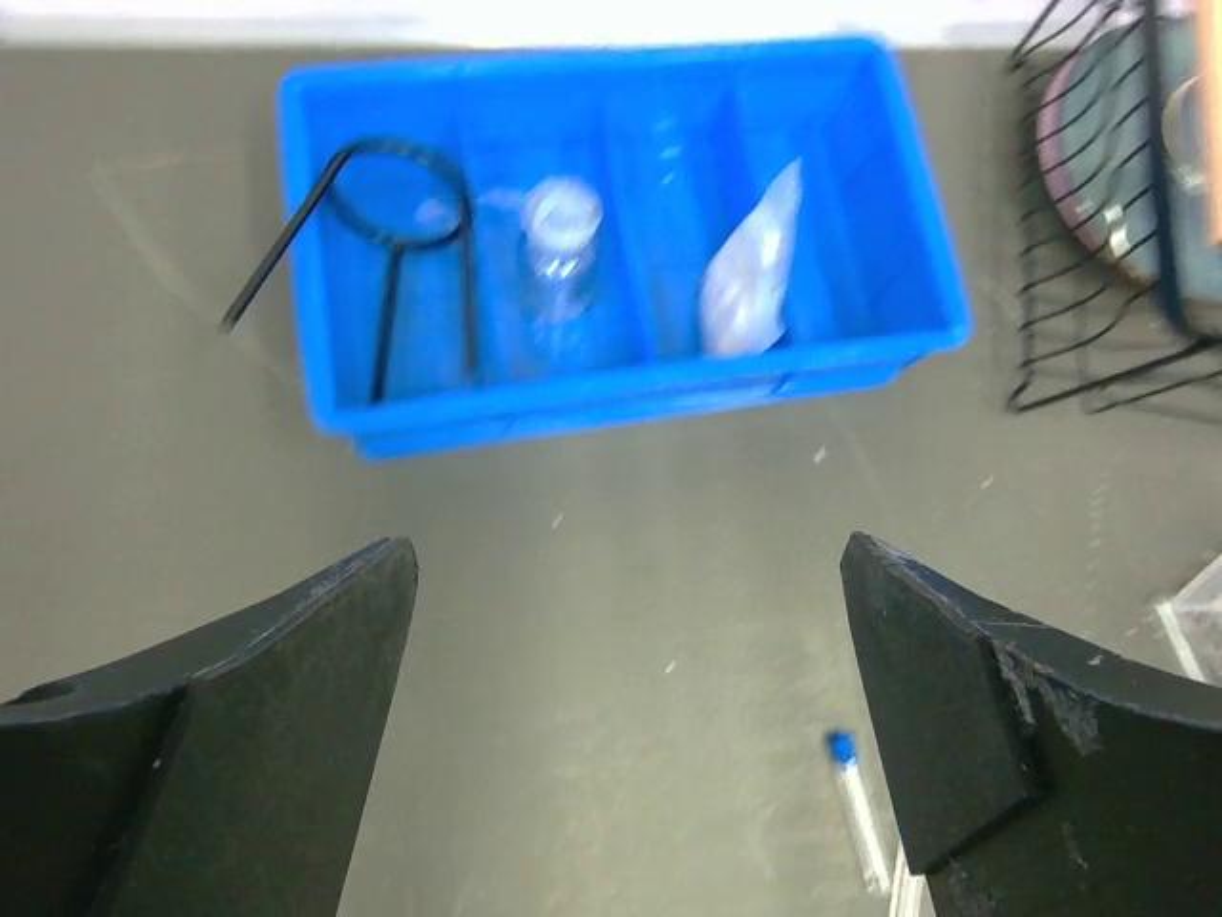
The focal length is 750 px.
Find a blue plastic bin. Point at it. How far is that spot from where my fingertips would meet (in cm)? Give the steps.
Where the fingertips would meet: at (625, 556), depth ≈ 14.9 cm
Blue plastic bin: at (921, 226), depth ≈ 42.1 cm
Ahead = object depth − fingertip depth = 42.1 − 14.9 = 27.2 cm
Right of the fingertips ≈ 17.0 cm
Down from the fingertips ≈ -15.2 cm
Distance = √(ahead² + right² + down²) = √(27.2² + 17.0² + (-15.2)²) = 35.5 cm
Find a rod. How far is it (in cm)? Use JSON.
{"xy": [405, 197], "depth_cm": 46.4}
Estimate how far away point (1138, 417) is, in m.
0.505
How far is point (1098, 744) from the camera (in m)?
0.068
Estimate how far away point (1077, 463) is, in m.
0.491
